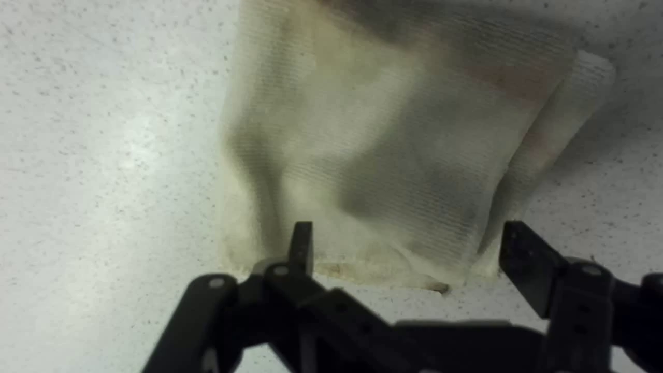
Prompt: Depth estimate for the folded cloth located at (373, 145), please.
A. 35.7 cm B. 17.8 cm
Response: B.

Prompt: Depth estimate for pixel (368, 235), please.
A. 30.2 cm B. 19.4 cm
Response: B.

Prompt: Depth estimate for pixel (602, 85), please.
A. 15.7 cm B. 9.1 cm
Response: A.

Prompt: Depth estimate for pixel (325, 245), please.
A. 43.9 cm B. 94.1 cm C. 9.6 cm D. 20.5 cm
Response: D.

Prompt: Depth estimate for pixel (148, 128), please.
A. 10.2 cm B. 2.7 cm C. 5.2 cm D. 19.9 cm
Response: D.

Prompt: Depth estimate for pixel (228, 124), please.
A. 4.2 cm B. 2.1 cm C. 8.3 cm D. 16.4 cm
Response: D.

